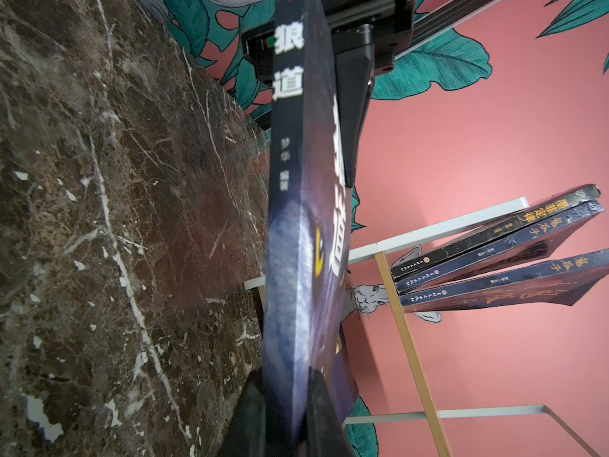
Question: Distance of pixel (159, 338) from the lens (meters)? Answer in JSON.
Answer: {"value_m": 0.226}

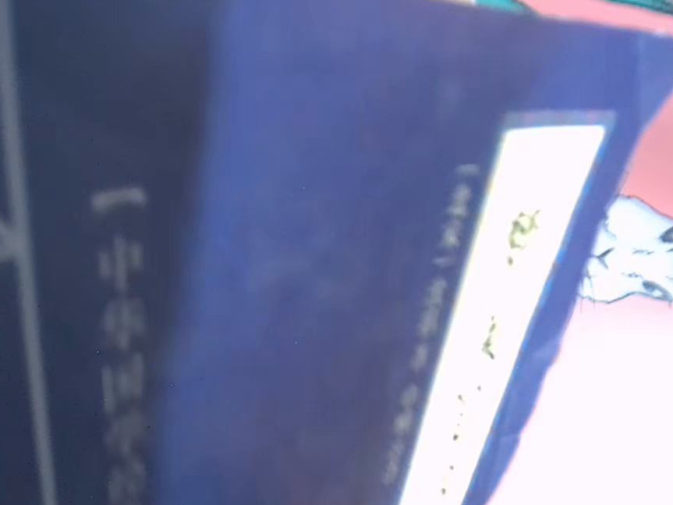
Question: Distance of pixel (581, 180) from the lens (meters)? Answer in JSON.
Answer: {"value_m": 0.128}

